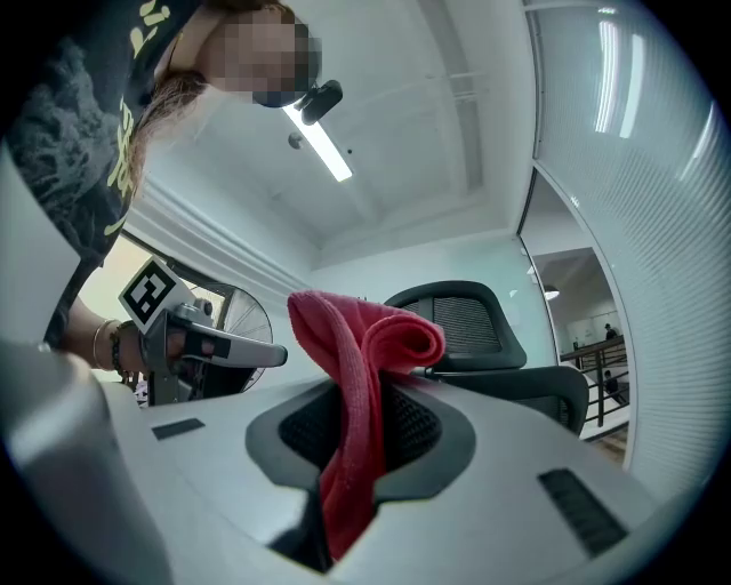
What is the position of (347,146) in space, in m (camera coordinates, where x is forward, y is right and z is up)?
(1.852, -0.260, 1.848)

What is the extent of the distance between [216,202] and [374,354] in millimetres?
2798

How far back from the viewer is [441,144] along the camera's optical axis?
1781mm

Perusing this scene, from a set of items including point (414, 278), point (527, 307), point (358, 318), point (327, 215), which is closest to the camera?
point (358, 318)

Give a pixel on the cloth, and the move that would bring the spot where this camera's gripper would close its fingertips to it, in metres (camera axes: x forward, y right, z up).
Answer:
[356, 333], offset (-0.004, 0.000, 0.027)

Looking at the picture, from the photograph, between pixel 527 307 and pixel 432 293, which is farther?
pixel 527 307

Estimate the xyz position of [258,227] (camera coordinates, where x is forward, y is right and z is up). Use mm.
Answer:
(2248, -1632, 921)

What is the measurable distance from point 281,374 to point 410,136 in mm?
3675

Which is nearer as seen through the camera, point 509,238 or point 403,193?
point 509,238

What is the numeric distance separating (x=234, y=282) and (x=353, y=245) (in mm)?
1914

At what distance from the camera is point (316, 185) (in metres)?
2.36

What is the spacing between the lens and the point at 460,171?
1.94 meters

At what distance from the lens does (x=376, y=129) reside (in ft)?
5.50

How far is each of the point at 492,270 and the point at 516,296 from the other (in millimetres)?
373

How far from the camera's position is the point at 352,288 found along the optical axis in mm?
2435

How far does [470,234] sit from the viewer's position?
6.274 ft

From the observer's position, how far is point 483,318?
307 millimetres

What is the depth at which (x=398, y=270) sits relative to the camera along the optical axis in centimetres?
219.7
